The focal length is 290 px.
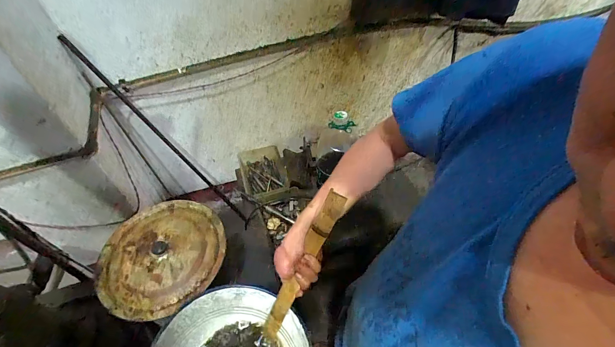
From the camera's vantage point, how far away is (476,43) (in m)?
1.425

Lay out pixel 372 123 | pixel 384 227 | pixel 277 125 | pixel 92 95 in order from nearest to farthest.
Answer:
pixel 92 95 < pixel 384 227 < pixel 277 125 < pixel 372 123

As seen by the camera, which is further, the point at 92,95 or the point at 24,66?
the point at 92,95

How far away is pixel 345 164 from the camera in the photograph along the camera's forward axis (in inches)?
19.17

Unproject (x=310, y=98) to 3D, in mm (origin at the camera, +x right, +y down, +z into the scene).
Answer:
(15, -343, 1320)

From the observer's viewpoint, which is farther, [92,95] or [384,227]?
[384,227]

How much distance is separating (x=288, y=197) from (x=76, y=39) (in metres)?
0.822

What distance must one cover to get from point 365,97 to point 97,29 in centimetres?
108.3

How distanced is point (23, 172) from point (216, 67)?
2.155 feet

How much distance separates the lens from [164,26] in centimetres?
89.1

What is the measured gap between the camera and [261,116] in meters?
1.309

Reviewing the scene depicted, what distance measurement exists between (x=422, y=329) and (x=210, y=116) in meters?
1.133

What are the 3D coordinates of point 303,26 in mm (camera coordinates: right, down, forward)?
(-15, -526, 1036)

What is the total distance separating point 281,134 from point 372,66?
0.526 m

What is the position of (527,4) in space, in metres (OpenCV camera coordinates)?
(1.019, -0.780, 1.342)

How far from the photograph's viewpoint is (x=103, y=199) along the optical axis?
100.4 centimetres

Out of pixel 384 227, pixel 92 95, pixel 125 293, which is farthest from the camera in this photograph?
pixel 384 227

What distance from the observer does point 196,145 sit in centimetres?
127.8

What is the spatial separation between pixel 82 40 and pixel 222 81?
1.373 ft

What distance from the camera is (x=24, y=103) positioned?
2.224 feet

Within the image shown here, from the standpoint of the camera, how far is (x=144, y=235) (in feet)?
2.097

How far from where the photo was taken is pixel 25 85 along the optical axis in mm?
665
